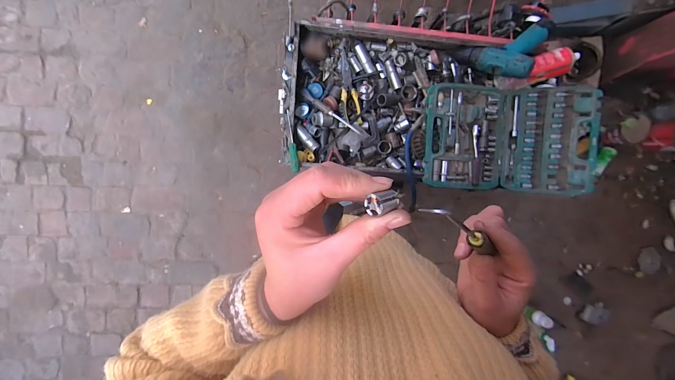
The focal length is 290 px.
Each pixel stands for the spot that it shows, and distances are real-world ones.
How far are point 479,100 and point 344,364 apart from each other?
2.254 ft

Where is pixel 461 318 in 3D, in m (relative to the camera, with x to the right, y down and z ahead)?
(0.113, 0.117, 0.262)

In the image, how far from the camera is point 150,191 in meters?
1.357

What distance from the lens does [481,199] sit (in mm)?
1452

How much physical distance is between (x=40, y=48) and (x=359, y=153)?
1.595 metres

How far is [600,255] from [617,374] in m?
0.837

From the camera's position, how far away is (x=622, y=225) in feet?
5.046

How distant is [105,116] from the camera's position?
133.0 centimetres

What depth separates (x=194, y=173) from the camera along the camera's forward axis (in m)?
1.370

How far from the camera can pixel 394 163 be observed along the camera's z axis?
74.8cm

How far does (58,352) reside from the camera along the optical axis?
135.2cm

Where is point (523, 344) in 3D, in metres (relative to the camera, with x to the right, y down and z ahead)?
(0.187, 0.155, 0.288)

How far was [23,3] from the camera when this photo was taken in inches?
49.83

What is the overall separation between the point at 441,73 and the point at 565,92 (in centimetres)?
27.5

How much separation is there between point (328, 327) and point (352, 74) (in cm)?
63.5

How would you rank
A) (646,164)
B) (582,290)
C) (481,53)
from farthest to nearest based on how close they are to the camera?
(582,290) → (646,164) → (481,53)

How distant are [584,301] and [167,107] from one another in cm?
242.3

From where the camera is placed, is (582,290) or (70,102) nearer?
(70,102)

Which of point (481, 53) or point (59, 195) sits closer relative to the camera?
point (481, 53)

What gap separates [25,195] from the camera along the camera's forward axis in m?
1.318

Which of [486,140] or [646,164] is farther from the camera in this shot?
[646,164]

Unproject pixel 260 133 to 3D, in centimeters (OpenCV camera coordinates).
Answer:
(-37.3, -27.3, 138.6)

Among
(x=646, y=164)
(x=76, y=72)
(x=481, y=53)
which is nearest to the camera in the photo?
(x=481, y=53)
